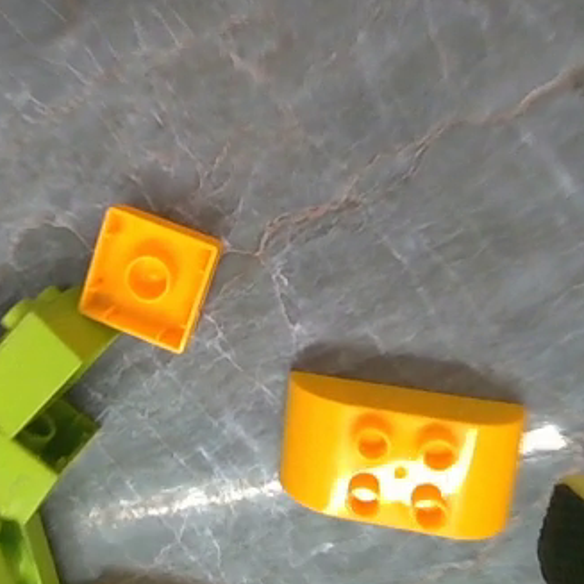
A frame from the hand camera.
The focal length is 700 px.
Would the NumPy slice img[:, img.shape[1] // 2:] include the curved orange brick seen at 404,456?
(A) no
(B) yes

(B)

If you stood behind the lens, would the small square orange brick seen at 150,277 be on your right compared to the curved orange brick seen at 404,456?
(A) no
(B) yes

(A)

